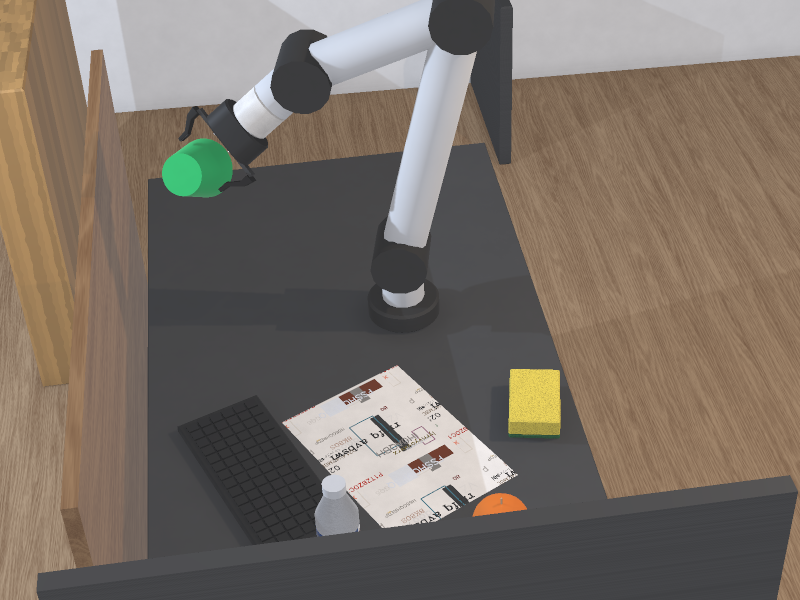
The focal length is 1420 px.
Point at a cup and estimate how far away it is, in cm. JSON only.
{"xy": [198, 169], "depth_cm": 210.8}
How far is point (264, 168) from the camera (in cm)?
264.5
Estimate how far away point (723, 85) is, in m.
4.130
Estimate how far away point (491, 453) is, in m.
2.041
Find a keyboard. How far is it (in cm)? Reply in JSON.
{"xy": [256, 471], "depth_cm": 200.7}
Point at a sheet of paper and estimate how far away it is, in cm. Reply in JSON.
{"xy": [399, 450], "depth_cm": 205.3}
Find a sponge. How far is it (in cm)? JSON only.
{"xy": [534, 403], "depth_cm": 206.9}
